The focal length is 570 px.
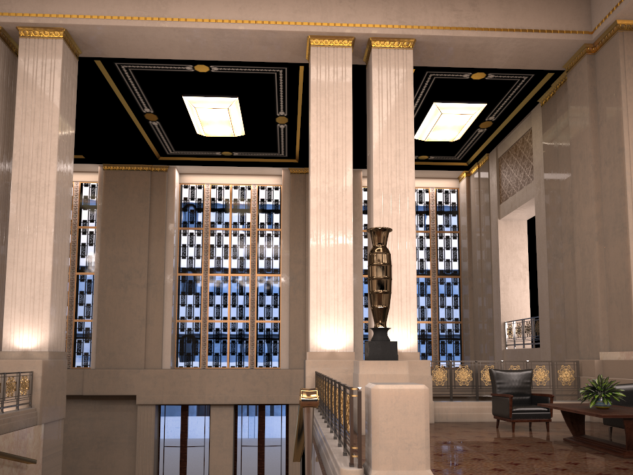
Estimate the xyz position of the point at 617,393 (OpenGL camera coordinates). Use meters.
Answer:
(3.28, -1.69, -6.09)

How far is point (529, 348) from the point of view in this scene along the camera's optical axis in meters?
12.4

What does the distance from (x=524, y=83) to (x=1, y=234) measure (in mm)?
10168

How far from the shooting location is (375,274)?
786 cm

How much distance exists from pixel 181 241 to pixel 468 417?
1046cm

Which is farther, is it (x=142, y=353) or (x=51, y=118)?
(x=142, y=353)

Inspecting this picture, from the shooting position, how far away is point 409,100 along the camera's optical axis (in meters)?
9.91

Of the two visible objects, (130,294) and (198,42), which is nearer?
(198,42)

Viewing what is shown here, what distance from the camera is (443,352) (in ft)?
53.7

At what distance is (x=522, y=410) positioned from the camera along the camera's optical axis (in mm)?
7531

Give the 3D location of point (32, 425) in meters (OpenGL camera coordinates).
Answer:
(-4.13, -2.73, -8.11)

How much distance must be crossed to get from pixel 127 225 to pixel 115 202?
72 centimetres

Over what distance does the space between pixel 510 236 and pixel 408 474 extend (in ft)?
38.7

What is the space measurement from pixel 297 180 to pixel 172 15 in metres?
7.26

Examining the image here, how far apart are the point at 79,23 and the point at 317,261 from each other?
5.45 m

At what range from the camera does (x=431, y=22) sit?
10.0 metres

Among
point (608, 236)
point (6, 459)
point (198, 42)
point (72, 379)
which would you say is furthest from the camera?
point (72, 379)

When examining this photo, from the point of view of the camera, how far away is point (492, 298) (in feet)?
48.1

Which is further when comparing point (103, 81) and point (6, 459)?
point (103, 81)

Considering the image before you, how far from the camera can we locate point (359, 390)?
3792 mm

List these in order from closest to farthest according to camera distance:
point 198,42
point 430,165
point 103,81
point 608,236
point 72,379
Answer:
point 608,236
point 198,42
point 103,81
point 72,379
point 430,165

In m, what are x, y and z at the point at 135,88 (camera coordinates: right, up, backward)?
(-3.72, 3.04, -12.22)

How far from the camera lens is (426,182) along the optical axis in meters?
17.4
